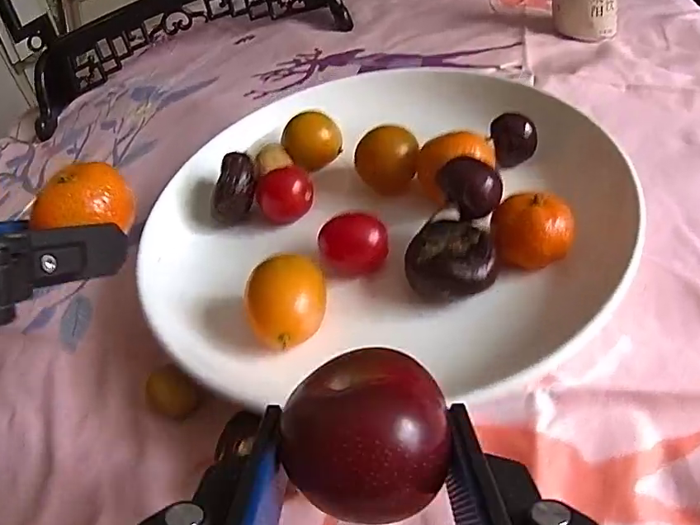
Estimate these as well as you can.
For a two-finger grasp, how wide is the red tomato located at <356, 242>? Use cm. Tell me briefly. My estimate is 3.2cm.
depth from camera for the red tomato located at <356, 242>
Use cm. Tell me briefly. 22.9cm from the camera.
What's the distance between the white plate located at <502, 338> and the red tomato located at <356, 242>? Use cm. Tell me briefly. My estimate is 7.8cm.
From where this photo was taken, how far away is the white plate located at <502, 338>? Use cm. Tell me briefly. 20.5cm.
